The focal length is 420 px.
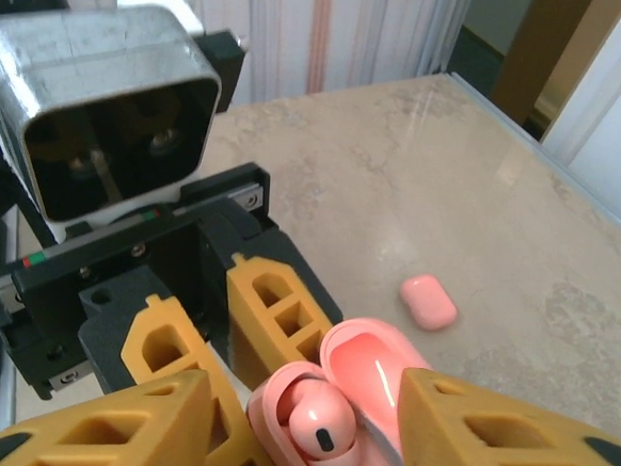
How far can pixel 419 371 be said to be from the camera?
8.8cm

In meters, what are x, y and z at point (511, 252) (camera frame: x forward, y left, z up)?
(0.512, -0.244, -0.023)

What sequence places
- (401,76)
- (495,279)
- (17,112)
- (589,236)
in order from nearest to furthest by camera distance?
(17,112) → (495,279) → (589,236) → (401,76)

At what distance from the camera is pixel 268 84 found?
0.739 meters

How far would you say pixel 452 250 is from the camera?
50.7 centimetres

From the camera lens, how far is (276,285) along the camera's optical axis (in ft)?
0.439

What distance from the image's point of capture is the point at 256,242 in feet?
0.457

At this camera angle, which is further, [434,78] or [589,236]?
[434,78]

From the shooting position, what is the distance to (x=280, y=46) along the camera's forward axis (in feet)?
2.288

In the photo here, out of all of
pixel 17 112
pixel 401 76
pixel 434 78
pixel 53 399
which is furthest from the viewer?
pixel 401 76

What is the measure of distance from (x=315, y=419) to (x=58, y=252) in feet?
0.289

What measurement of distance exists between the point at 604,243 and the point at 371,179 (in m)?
0.305

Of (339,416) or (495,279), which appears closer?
(339,416)

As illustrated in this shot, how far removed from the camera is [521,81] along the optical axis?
1.554 m

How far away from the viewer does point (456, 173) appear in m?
0.602

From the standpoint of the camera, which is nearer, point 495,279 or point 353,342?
point 353,342

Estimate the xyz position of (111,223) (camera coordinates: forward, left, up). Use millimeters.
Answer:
(139, 67, 3)

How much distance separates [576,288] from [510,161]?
8.88 inches

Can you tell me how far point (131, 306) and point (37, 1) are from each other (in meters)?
0.115

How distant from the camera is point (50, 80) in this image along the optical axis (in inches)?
2.92

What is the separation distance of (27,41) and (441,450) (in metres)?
0.102

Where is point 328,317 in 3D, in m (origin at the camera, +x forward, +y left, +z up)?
(0.132, -0.006, -0.027)

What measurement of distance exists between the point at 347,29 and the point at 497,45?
2402 mm
